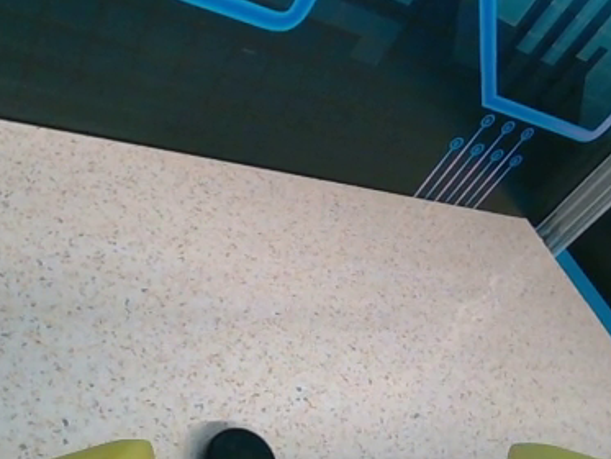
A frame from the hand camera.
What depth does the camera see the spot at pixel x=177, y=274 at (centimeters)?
Roughly 49.1cm

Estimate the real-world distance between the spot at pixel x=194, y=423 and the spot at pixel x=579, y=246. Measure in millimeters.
Roughly 696mm

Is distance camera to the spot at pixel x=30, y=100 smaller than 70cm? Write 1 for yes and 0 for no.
1

